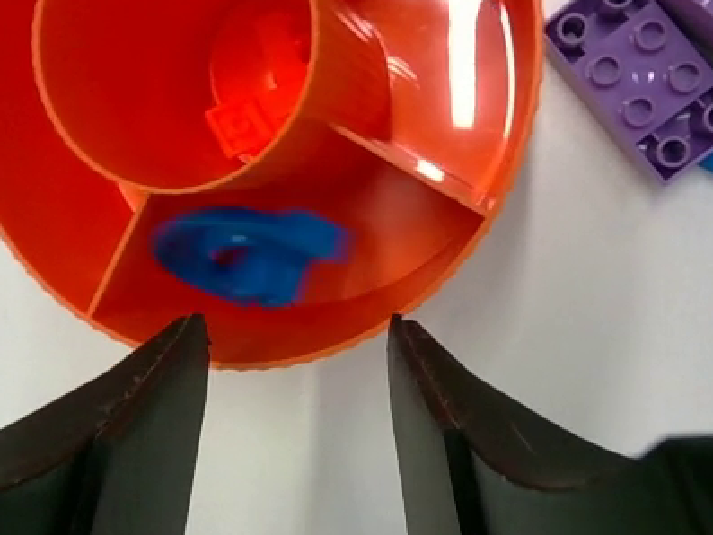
the spot at pixel 543,112 observed depth = 24 cm.
the spot at pixel 239,401 or the spot at pixel 144,399 in front = The spot at pixel 144,399.
estimated 3D distance, the spot at pixel 144,399 to the spot at pixel 543,112 = 18 cm.
depth margin the spot at pixel 433,6 over the spot at pixel 160,519 = 11 cm.
which farther the spot at pixel 536,167 or the spot at pixel 15,293 = The spot at pixel 15,293.
the spot at pixel 239,401 → the spot at pixel 433,6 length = 16 cm.
